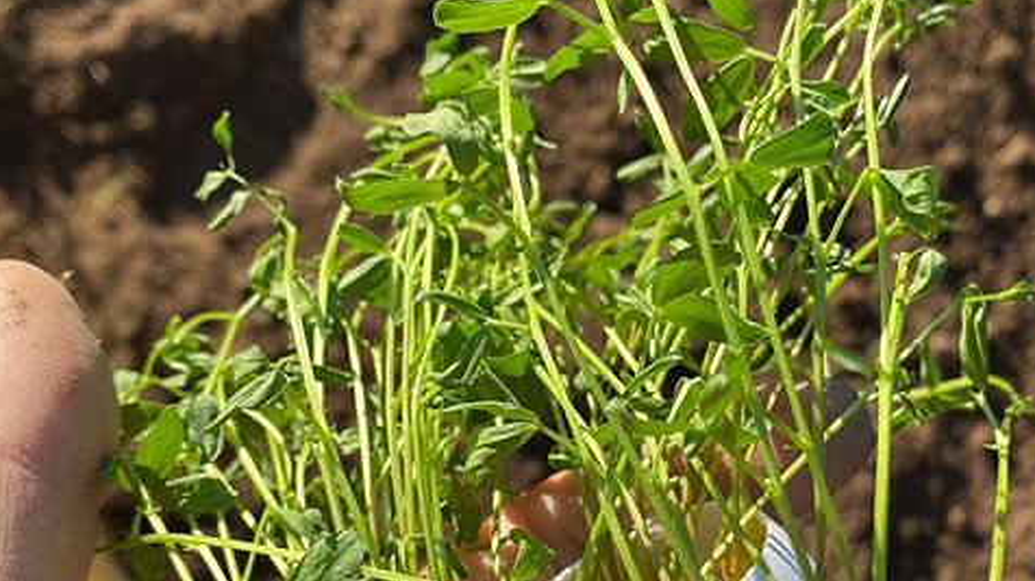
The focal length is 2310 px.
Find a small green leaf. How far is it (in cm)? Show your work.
Location: (392, 192)
Edge pixels: (342, 192), (449, 190)
Apparent size = √((449 − 342)² + (192 − 190)²) = 107 px
Actual size ≈ 1.2 cm
Depth = focal length × actual size / apparent size = 2310 × 1.2 / 107 = 25.9 cm
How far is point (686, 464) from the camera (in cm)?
28.6
